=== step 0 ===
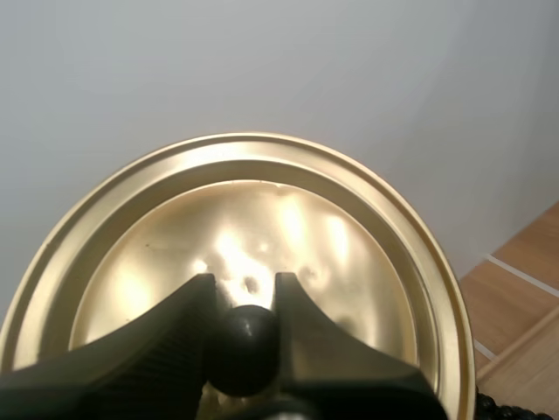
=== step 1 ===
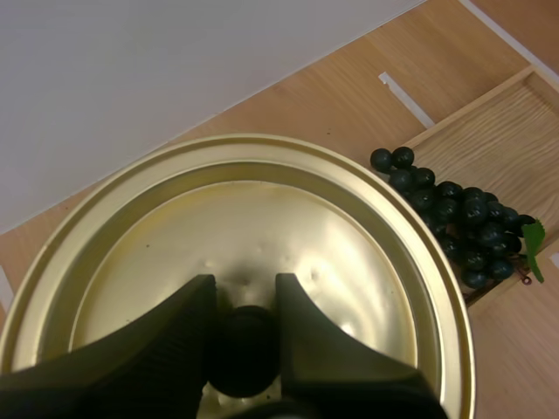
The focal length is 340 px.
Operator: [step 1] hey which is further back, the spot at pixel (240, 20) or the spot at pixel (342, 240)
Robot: The spot at pixel (240, 20).
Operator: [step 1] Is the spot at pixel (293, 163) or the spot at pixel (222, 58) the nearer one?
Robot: The spot at pixel (293, 163).
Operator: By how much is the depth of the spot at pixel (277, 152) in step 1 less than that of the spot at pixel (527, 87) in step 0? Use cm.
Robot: 40 cm.
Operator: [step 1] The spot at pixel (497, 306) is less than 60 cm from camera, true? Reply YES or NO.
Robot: YES.
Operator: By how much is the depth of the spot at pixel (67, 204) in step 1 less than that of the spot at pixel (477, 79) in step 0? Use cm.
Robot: 15 cm.
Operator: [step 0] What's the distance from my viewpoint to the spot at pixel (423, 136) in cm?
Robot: About 48 cm.
